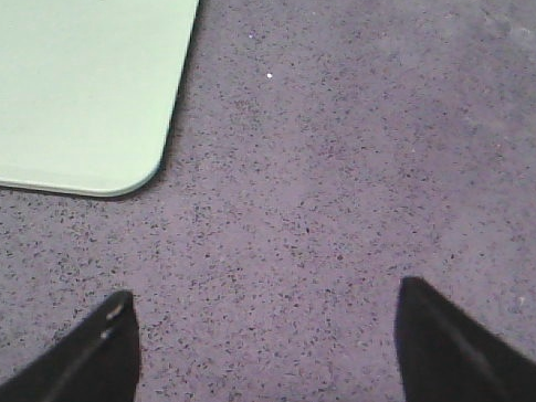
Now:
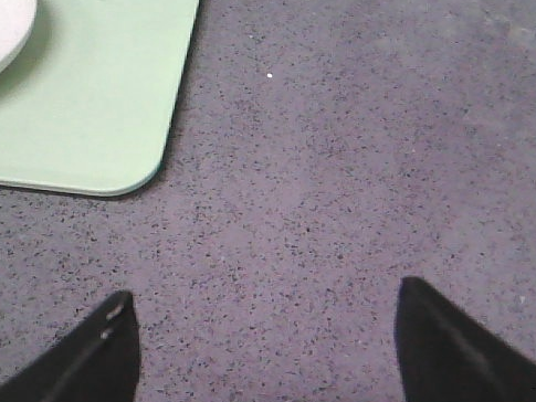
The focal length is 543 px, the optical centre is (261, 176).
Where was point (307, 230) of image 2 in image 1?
[307, 230]
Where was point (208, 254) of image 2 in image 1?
[207, 255]
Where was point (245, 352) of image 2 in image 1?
[245, 353]
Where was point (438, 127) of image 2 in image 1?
[438, 127]
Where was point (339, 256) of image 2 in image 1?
[339, 257]
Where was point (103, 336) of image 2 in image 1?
on the gripper
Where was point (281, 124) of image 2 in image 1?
[280, 124]
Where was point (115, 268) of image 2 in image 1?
[114, 269]
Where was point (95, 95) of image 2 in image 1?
[94, 95]
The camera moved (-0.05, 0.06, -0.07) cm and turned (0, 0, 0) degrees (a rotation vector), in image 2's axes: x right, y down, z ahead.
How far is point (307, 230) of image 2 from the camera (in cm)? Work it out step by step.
In image 1: (307, 230)
Lens distortion: small
Without the rotation = (307, 230) rotated by (0, 0, 0) degrees = (307, 230)
Disparity in x = 307 - 307 = 0 px, too small to triangulate
Depth ≈ 35.3 cm
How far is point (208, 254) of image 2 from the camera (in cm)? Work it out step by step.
In image 1: (207, 255)
Lens distortion: small
Without the rotation = (207, 255) rotated by (0, 0, 0) degrees = (207, 255)
Disparity in x = 207 - 208 = -1 px, too small to triangulate
Depth ≈ 33.5 cm
